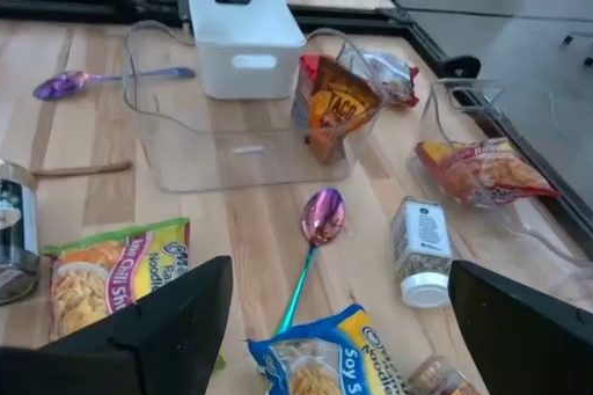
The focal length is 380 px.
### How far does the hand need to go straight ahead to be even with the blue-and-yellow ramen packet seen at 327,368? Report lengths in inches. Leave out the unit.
4.1

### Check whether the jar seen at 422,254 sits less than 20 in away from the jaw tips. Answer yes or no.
Yes.

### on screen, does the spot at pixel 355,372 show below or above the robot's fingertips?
Below.

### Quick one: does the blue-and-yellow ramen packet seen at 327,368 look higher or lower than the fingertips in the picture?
Lower.

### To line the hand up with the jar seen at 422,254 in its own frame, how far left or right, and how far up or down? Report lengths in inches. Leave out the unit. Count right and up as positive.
(3.6, -4.1)

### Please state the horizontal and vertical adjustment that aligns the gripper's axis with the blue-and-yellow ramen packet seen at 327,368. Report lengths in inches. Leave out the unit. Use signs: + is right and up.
(0.1, -5.3)

